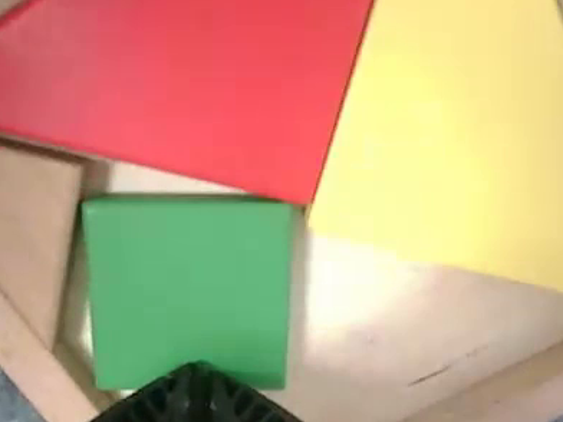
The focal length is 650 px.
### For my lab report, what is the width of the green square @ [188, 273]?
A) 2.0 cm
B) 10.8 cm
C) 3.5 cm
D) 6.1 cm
C

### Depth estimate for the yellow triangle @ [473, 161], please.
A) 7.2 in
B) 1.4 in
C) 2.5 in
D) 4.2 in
D

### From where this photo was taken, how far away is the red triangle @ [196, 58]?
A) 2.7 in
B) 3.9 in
B

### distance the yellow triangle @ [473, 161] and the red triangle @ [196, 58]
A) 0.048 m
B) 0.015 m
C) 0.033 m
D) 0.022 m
A

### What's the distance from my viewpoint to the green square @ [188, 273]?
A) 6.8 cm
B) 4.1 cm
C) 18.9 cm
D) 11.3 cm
D

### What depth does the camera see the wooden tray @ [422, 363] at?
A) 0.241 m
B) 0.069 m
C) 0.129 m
C

